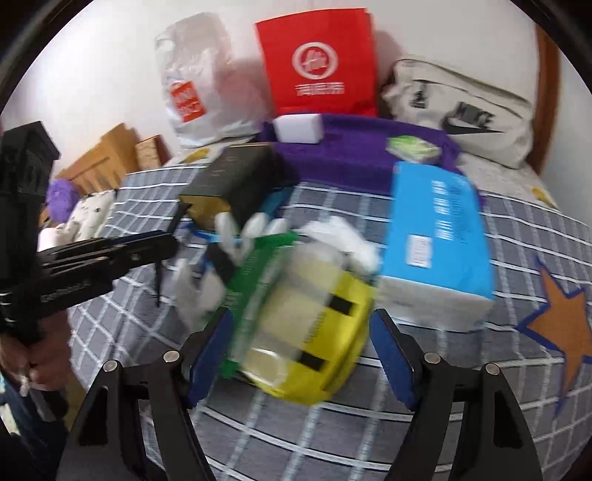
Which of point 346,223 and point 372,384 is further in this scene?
point 346,223

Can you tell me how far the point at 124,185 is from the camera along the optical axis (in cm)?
41.4

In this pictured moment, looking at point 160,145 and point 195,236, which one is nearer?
point 195,236

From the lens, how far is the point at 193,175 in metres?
0.359

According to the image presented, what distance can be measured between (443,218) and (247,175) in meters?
0.200

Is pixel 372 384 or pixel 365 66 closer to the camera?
pixel 372 384

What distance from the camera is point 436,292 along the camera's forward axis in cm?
12.4

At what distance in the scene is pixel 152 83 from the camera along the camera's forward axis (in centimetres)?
51.3

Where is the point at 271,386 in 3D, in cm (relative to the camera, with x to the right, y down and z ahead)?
(-1.8, 8.0, 11.9)

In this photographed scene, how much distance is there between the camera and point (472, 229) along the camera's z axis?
0.460 ft

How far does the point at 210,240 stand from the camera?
0.262 m

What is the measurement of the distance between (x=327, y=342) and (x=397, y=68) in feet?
1.642

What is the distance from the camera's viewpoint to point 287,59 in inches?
13.48

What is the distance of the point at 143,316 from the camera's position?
0.633 feet

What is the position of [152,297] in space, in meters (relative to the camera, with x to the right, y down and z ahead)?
(-0.164, 0.051, 0.209)

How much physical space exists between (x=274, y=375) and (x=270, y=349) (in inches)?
0.68

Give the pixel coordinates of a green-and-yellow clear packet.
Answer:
(307, 322)

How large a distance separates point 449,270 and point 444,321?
0.047m
